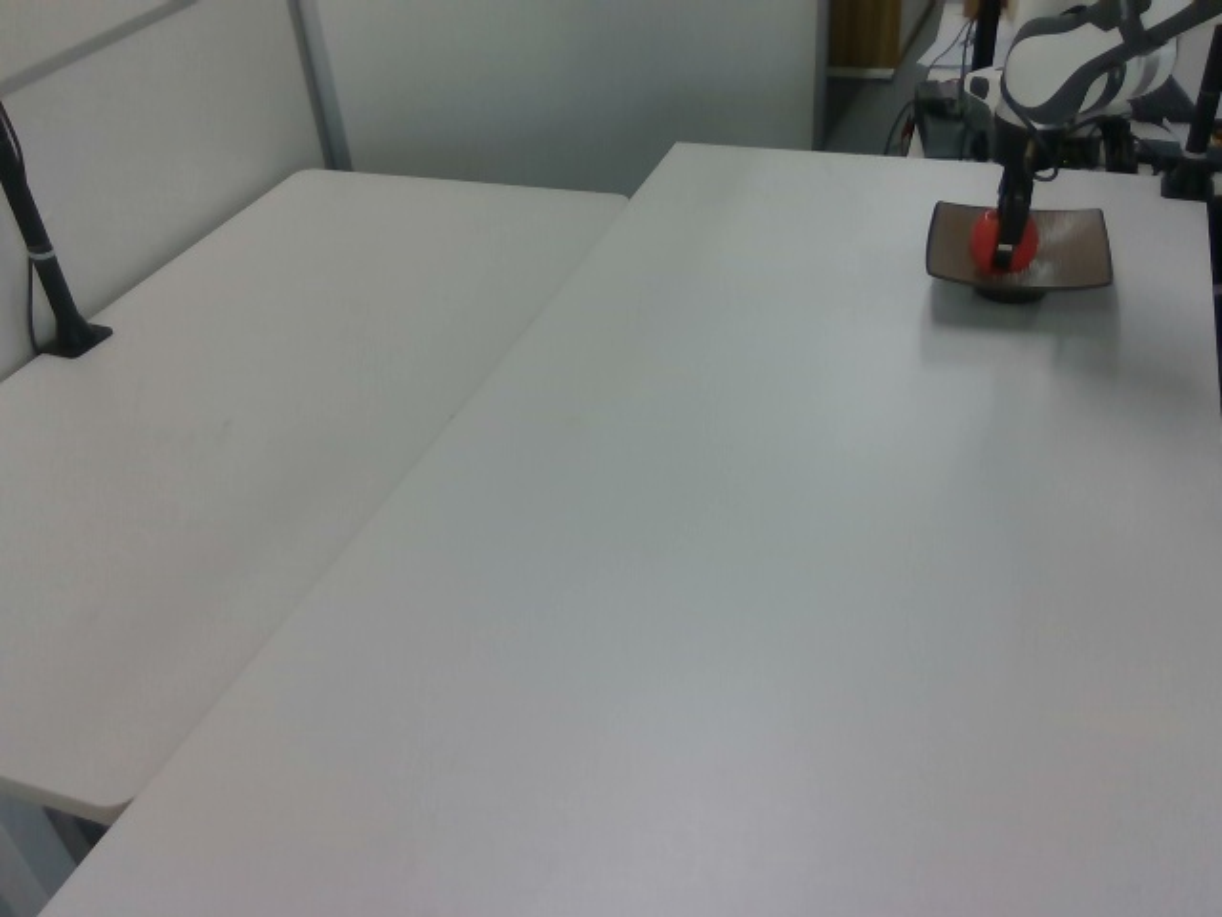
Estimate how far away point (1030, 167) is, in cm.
132.2
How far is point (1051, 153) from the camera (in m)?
1.31
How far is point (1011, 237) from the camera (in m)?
1.35
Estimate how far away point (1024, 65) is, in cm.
114.4
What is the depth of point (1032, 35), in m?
1.14
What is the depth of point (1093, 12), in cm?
108.0
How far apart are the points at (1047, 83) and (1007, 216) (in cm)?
22.2
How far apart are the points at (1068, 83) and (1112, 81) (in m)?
0.06
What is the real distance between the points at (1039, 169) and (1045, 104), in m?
0.19
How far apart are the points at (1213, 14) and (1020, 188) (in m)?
0.34
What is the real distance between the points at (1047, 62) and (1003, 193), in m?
0.25
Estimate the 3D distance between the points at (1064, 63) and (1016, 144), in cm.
20.1
